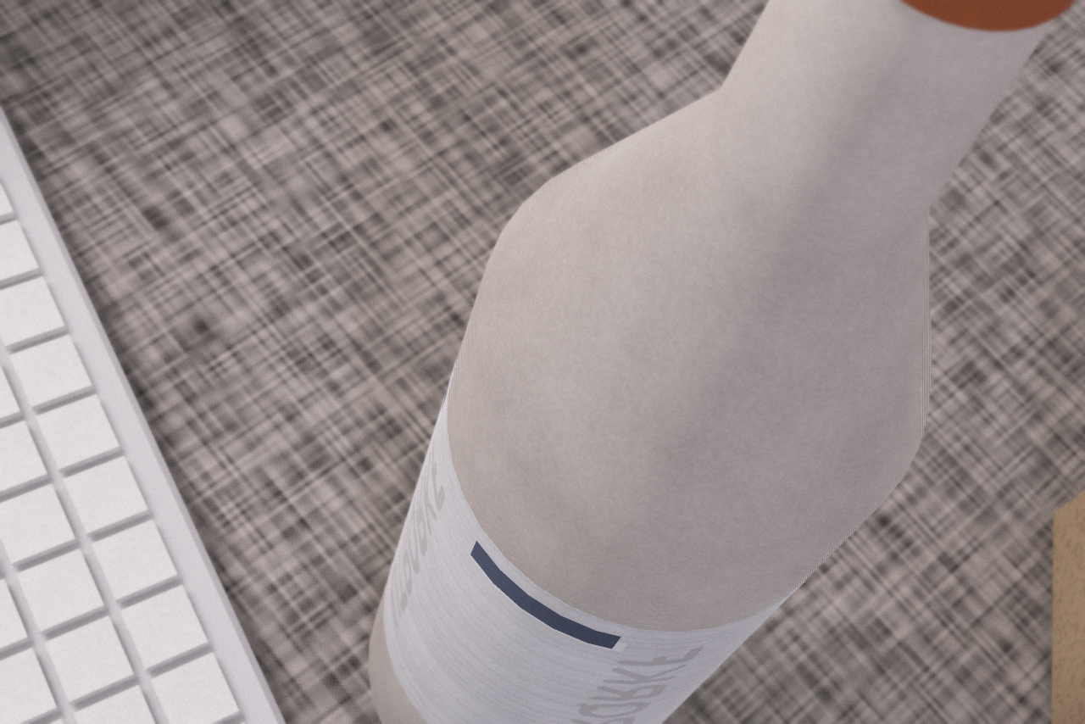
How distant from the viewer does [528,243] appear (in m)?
0.25

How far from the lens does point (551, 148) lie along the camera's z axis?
0.50 metres

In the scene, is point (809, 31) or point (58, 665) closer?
point (809, 31)

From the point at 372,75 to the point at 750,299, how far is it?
1.013 ft

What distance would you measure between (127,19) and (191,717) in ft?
0.73

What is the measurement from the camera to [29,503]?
0.40m

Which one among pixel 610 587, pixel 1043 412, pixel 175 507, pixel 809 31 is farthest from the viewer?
pixel 1043 412

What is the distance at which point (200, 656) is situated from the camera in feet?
1.29

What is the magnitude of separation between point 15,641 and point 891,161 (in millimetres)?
273

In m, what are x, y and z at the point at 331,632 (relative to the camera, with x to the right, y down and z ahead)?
(-0.055, 0.071, 0.416)

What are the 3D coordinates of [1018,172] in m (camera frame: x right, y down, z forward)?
(0.158, -0.063, 0.531)

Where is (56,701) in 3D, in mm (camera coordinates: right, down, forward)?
(-116, 81, 381)

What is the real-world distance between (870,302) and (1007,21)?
56mm

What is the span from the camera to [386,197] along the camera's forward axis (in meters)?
0.48

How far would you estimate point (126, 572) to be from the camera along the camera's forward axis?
396 millimetres

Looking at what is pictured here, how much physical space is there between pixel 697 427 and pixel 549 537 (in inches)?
1.61

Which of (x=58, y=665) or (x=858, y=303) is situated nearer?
(x=858, y=303)

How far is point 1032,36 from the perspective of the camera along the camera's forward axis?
173 mm

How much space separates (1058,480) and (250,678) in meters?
0.25

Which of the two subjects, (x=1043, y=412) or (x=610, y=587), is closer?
(x=610, y=587)

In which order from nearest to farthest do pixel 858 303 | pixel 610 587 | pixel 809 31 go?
pixel 809 31
pixel 858 303
pixel 610 587

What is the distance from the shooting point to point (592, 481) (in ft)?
0.78

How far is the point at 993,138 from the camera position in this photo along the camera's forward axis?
1.756 feet
